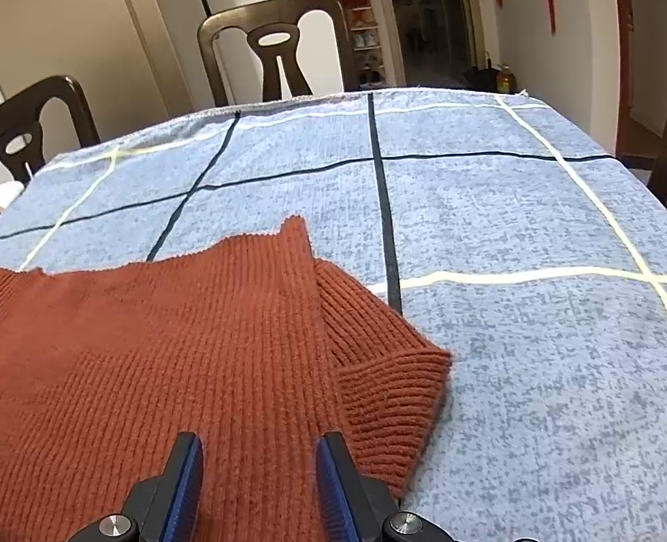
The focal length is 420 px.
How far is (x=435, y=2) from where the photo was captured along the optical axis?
3183mm

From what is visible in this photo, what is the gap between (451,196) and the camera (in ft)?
0.915

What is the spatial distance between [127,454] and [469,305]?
16.5cm

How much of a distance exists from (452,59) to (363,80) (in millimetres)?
992

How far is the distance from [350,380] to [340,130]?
0.320 m

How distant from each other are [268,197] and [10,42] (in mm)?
1251

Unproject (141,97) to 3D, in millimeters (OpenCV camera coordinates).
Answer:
(-509, -513, 1026)

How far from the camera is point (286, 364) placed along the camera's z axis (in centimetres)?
16.0

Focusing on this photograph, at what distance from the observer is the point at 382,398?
0.469ft

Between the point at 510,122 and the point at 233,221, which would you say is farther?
the point at 510,122

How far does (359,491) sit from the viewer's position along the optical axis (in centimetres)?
8.5

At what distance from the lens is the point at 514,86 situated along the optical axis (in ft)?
8.862

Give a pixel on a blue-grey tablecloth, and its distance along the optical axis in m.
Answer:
(566, 360), 0.161 m

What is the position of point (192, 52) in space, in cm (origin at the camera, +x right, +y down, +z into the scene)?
(-37.2, -66.0, 106.7)

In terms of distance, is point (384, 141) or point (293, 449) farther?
point (384, 141)

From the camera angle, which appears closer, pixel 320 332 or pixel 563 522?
pixel 563 522

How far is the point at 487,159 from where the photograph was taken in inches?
12.62

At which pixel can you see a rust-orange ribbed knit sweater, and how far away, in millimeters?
[151, 374], 168 millimeters

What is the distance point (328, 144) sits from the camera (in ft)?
1.263
